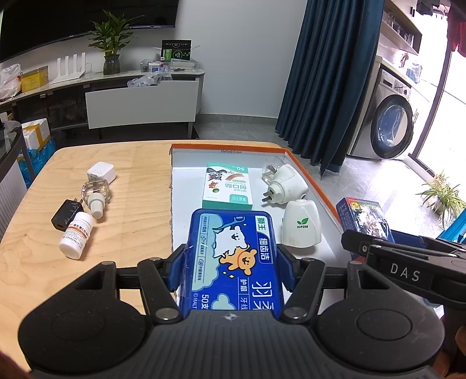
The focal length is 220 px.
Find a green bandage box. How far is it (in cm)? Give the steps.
Location: (229, 186)
Endpoints: (204, 185), (250, 187)
Apparent size = √((250 − 204)² + (187 − 185)²) = 46 px
True size ≈ 6.8 cm
Distance from the camera = focal length × true size ÷ apparent size = 220 × 6.8 ÷ 46 = 32.5 cm
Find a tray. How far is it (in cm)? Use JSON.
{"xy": [262, 223], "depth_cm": 14.6}
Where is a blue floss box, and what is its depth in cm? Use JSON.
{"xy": [230, 259], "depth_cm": 12.5}
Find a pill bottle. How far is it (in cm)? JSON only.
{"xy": [76, 235], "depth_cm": 20.9}
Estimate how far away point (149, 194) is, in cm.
33.0
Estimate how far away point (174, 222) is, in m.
0.29
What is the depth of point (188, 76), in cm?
103.7
